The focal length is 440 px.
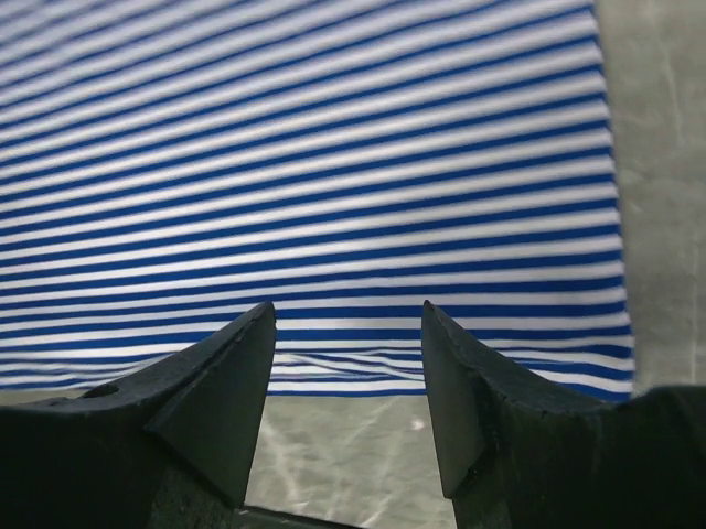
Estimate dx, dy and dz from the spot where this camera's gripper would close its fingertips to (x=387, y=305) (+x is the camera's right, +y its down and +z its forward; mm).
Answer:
(17, 2, 52)

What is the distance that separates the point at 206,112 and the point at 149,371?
0.151 meters

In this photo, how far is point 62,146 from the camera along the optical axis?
23.6 cm

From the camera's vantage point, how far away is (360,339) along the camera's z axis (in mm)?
211

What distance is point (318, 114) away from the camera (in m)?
0.188

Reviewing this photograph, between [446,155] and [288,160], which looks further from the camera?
[288,160]

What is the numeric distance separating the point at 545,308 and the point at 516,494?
130 mm

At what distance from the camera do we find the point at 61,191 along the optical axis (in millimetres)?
245

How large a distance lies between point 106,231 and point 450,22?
0.683ft

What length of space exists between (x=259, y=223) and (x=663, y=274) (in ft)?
0.568

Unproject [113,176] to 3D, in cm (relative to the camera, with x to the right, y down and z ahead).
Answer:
(-13.4, -4.6, 23.1)

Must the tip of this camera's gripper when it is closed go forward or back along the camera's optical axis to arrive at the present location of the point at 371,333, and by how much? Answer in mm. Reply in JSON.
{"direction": "forward", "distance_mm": 59}

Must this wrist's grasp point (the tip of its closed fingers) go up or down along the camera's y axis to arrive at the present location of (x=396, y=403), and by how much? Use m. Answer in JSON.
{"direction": "down", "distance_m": 0.051}

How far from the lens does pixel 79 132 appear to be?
230mm

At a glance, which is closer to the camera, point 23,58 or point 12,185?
point 23,58

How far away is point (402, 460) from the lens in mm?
222

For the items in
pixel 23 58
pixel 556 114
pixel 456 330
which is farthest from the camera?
pixel 23 58

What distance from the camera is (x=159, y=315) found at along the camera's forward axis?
0.247m

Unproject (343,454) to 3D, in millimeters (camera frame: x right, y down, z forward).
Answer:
(-10, 103, 233)

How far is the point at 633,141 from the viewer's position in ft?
0.509

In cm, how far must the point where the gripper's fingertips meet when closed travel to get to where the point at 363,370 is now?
7.5

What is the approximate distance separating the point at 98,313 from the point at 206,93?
0.503ft

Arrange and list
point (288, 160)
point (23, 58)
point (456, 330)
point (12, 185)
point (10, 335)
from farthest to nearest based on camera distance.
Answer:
1. point (10, 335)
2. point (12, 185)
3. point (23, 58)
4. point (288, 160)
5. point (456, 330)

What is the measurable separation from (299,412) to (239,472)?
0.418 feet

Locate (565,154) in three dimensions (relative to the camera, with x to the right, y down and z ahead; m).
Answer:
(0.077, -0.041, 0.163)

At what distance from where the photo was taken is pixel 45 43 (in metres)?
0.221
